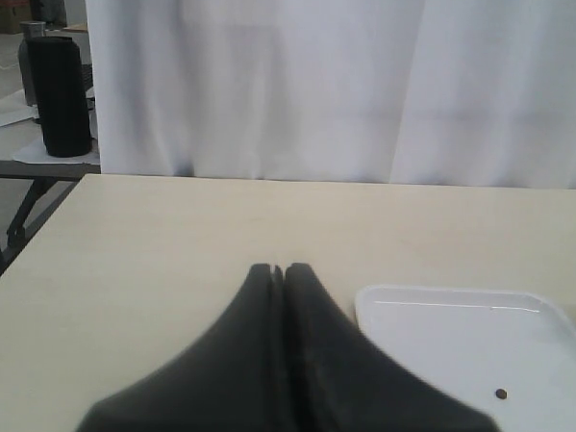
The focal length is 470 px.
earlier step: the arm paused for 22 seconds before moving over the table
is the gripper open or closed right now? closed, or very nearly
Which is nearer in depth, the table at pixel (x=173, y=234) or point (x=403, y=345)? point (x=403, y=345)
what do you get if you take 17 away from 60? 43
Between point (x=304, y=176) and the table at pixel (x=173, y=234), how far is it? about 22.0 cm
Point (x=164, y=331) and point (x=374, y=20): which is further from the camera? point (x=374, y=20)
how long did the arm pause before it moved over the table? it paused for 22 seconds.
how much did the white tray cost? i can't tell the tray's price from a photo.
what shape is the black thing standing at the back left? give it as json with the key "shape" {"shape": "cylinder"}
